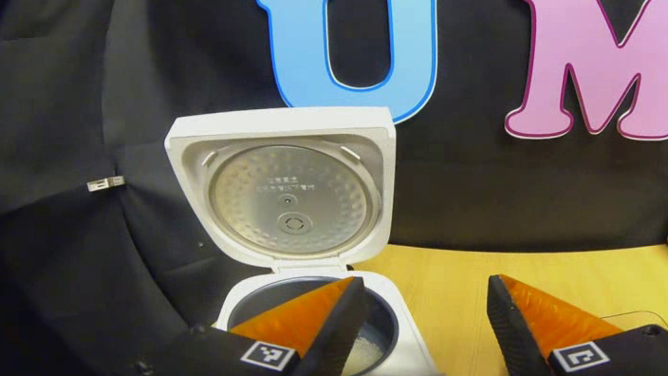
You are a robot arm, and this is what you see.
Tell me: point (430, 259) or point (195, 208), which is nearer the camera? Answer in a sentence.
It looks like point (195, 208) is nearer.

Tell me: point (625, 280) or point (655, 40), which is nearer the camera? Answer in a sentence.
It looks like point (655, 40) is nearer.

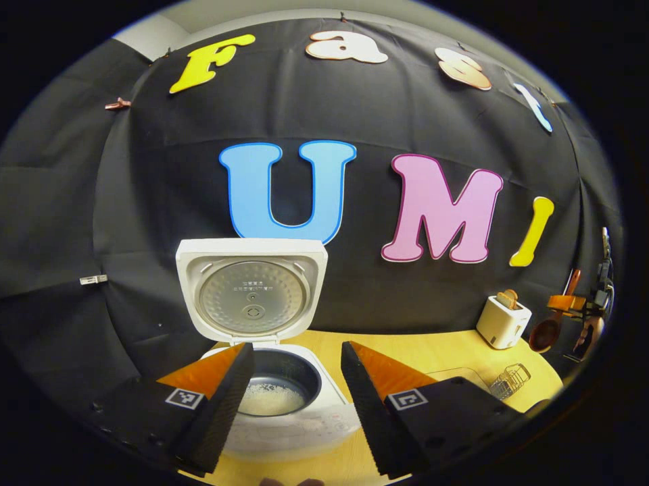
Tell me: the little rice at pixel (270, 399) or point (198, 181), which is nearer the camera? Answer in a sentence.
It looks like the little rice at pixel (270, 399) is nearer.

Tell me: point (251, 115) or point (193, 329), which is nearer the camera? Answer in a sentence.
It looks like point (251, 115) is nearer.

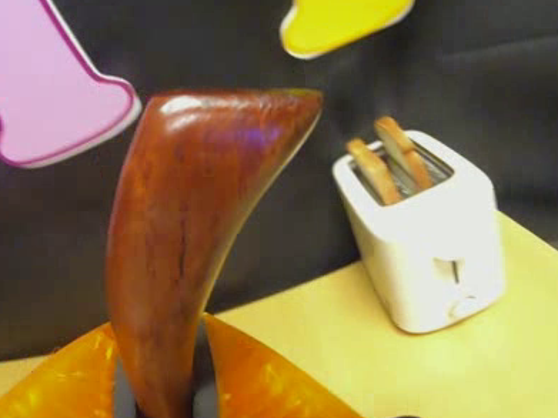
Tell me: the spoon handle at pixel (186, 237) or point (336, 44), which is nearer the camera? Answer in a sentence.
It looks like the spoon handle at pixel (186, 237) is nearer.

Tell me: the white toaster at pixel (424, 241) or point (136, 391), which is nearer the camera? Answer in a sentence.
It looks like point (136, 391) is nearer.

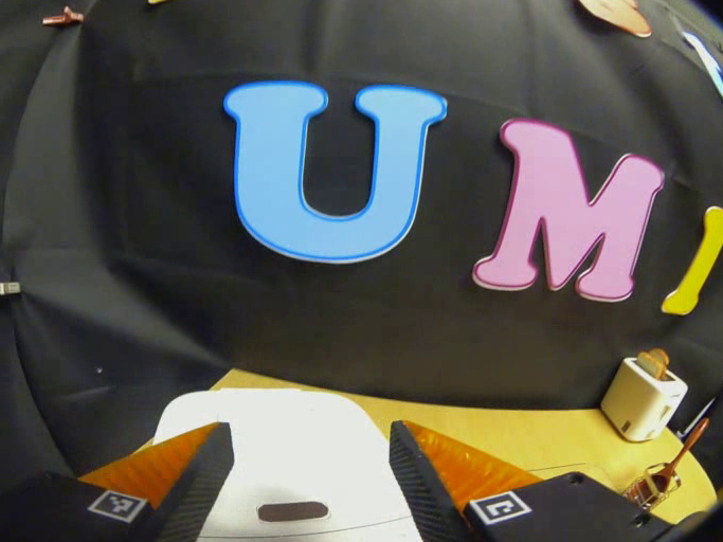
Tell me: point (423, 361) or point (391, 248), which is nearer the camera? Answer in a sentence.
It looks like point (391, 248) is nearer.

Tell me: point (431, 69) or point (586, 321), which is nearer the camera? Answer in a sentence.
It looks like point (431, 69) is nearer.

